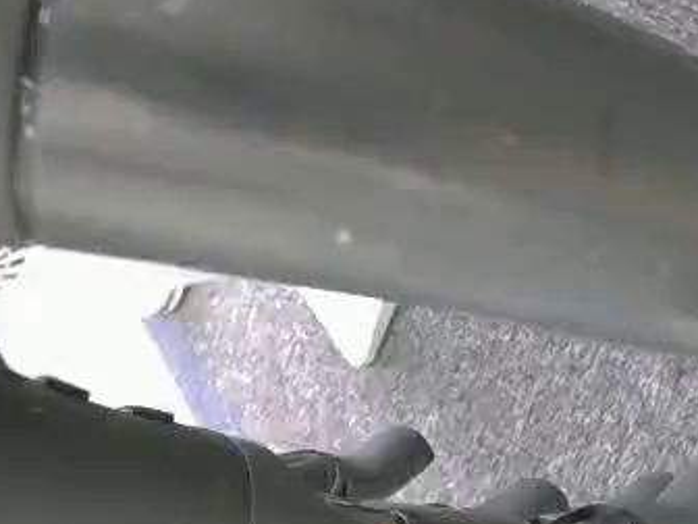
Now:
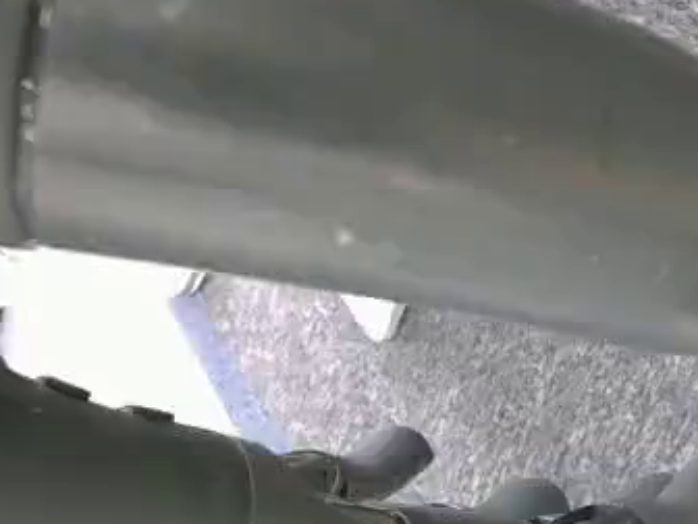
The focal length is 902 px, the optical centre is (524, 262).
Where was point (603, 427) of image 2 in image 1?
[581, 456]
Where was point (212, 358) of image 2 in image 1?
[189, 380]
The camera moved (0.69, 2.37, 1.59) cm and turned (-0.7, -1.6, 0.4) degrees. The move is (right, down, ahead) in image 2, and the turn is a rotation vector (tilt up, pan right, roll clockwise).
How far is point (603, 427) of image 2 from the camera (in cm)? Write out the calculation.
In image 1: (581, 456)
Lens distortion: small
Corrected for the turn = (581, 456) rotated by (0.7, 1.6, -0.4) degrees = (607, 444)
Shift in y = 444 − 427 = 17 px
Pixels from centre = 444 − 262 = 182 px
Depth = (focal length × move down − pixels from centre × move ahead) ÷ shift = (902 × 2.37 − 182 × 1.59) ÷ 17 = (2137.74 − 289.38) ÷ 17 = 1848.36 ÷ 17 = 108.7 cm
